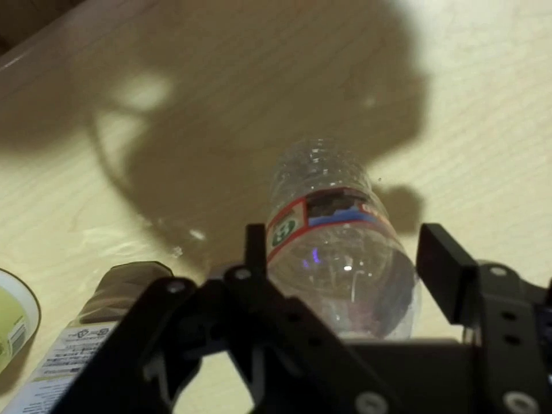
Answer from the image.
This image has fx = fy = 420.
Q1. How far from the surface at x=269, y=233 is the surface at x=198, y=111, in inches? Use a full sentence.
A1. The surface at x=269, y=233 lies at a distance from the surface at x=198, y=111 of about 5.6 inches.

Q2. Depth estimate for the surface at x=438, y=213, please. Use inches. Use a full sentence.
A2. The distance between the lens and the surface at x=438, y=213 is 12.7 inches.

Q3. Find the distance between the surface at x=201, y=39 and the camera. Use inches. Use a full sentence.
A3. The depth of the surface at x=201, y=39 is 11.0 inches.

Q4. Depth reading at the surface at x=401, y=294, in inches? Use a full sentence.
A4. The estimated depth of the surface at x=401, y=294 from the camera is 6.2 inches.

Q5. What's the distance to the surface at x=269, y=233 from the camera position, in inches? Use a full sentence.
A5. The distance between the lens and the surface at x=269, y=233 is 7.6 inches.

